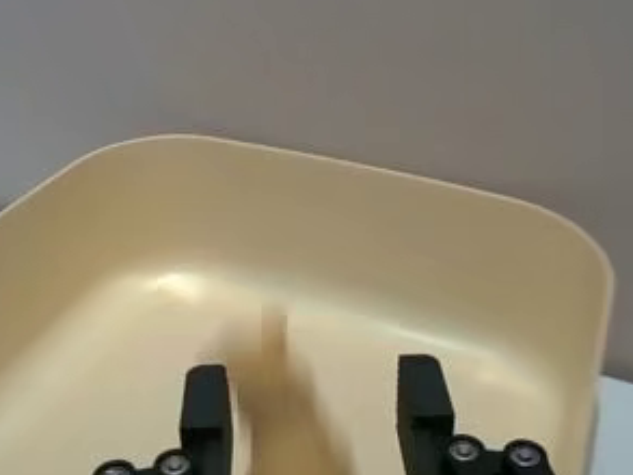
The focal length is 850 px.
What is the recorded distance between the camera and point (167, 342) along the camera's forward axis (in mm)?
413

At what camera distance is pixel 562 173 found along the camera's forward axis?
1.197ft

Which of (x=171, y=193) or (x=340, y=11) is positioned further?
(x=171, y=193)

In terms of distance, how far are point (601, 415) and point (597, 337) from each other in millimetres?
76

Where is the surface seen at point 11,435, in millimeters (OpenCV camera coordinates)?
(-132, 85, 366)

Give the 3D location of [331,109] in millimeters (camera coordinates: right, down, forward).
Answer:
(7, -60, 392)

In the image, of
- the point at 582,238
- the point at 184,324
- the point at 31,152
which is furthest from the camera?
the point at 31,152

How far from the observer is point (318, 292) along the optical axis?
0.42m

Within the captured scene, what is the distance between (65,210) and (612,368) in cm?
27.0

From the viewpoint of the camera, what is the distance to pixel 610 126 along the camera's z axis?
346 mm

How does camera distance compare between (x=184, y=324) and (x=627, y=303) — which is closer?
(x=627, y=303)

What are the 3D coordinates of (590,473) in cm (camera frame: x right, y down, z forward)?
(11.1, 9.5, 34.7)

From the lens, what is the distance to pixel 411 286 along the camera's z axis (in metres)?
0.40

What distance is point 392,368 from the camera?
399mm

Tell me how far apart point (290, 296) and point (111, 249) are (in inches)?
3.69

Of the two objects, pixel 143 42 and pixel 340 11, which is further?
pixel 143 42

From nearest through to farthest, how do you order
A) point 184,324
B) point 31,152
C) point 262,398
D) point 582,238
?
point 582,238
point 262,398
point 184,324
point 31,152

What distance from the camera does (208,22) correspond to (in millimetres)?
391

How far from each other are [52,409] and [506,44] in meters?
0.25

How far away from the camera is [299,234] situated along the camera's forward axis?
41.2cm

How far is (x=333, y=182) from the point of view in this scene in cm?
39.6

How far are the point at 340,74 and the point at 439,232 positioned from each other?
0.08 meters

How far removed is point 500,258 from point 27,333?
8.56 inches
